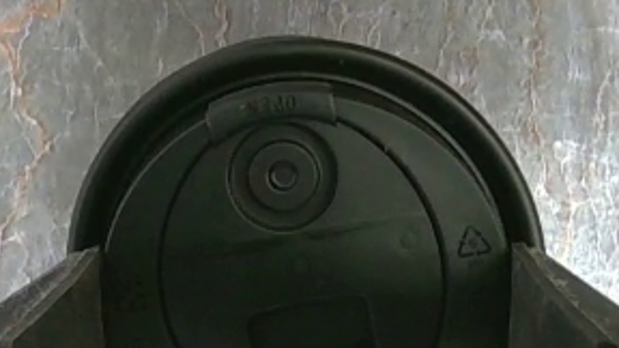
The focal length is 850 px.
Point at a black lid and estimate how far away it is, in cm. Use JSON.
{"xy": [301, 211], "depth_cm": 14.1}
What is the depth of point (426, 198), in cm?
14.1
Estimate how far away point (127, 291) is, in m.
0.14
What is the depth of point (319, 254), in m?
0.14
